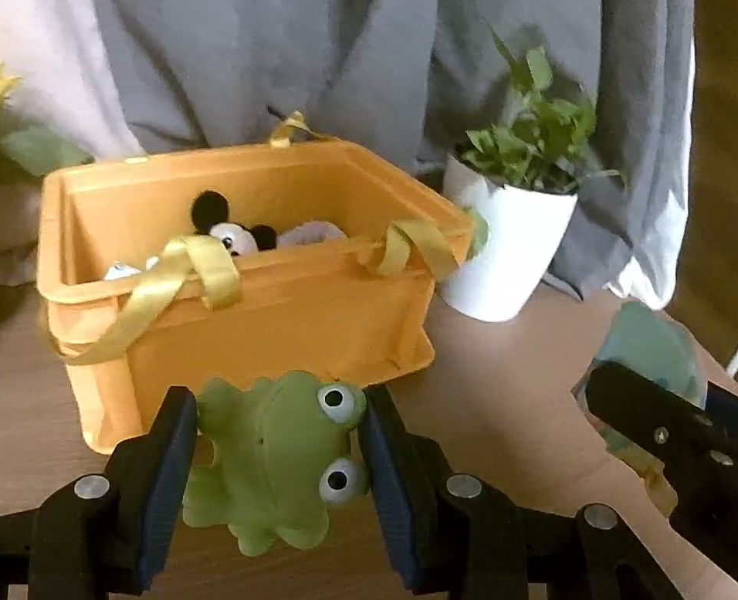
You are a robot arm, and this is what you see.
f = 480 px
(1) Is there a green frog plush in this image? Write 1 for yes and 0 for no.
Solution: 1
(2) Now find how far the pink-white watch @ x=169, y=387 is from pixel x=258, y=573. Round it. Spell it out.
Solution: Not visible
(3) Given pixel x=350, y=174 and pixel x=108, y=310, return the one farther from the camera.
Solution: Pixel x=350, y=174
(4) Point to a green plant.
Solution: x=529, y=144
